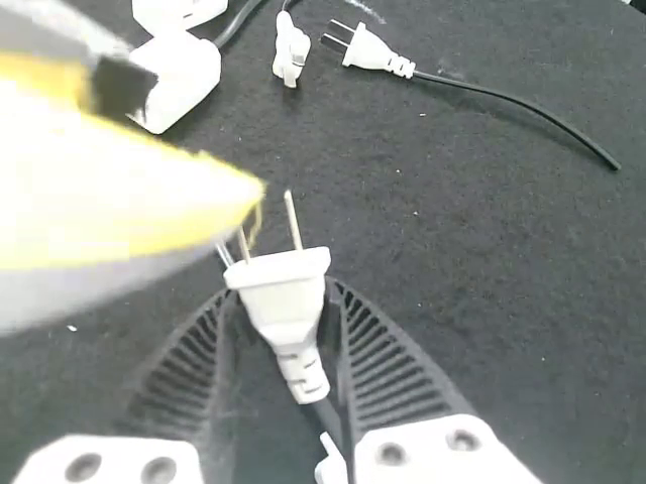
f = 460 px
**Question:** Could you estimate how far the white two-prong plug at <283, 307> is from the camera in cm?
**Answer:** 11.5 centimetres

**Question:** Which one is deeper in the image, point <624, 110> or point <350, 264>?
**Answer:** Point <624, 110>

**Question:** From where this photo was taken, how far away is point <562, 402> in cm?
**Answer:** 19.6 centimetres

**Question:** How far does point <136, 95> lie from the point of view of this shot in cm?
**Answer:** 9.6 centimetres

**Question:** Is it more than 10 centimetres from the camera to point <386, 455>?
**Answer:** No

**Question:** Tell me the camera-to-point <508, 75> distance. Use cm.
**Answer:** 27.8 centimetres

